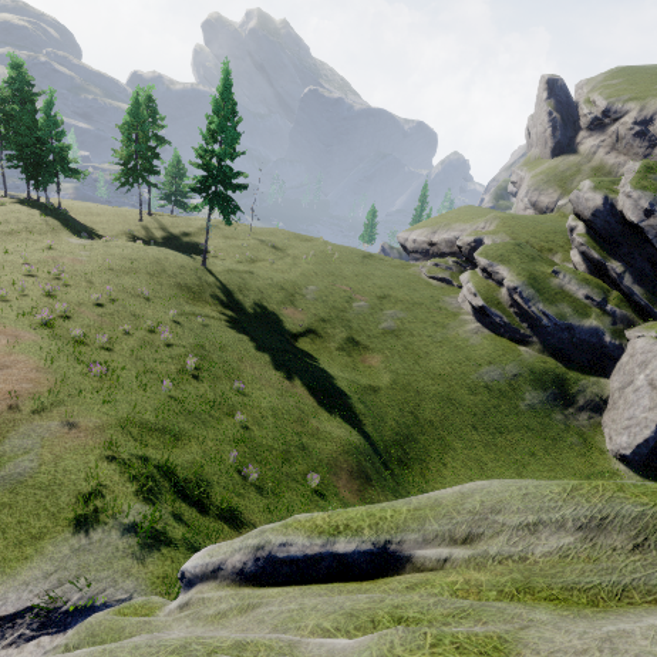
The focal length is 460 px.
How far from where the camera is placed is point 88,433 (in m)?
14.5

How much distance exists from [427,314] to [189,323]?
21270 mm

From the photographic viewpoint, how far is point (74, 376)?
17861 millimetres

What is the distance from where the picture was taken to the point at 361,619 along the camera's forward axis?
3377 mm

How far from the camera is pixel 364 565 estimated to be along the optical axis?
14.1ft

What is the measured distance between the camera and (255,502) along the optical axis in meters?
16.0

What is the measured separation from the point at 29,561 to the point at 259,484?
26.7ft

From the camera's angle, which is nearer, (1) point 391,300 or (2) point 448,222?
(1) point 391,300

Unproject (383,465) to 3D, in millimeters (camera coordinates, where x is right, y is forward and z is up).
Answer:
(2938, 24247, -7410)

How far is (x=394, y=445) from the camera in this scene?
26784 mm

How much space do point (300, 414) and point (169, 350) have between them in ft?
26.1

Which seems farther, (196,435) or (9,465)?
(196,435)

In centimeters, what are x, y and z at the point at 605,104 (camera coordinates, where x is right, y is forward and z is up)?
(3717, 6175, 3000)

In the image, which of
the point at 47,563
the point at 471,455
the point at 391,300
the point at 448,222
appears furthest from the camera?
the point at 448,222

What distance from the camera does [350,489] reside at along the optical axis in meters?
20.2

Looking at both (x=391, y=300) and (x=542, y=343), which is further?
(x=391, y=300)

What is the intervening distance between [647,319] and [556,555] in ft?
131

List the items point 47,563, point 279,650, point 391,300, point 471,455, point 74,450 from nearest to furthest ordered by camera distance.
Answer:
point 279,650 < point 47,563 < point 74,450 < point 471,455 < point 391,300

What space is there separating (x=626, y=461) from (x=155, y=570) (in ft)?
96.7

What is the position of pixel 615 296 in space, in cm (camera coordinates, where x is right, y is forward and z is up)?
(2296, 3641, 251)

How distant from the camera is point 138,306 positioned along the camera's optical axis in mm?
28525

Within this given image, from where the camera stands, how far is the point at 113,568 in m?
10.2

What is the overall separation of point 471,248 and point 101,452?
148 ft
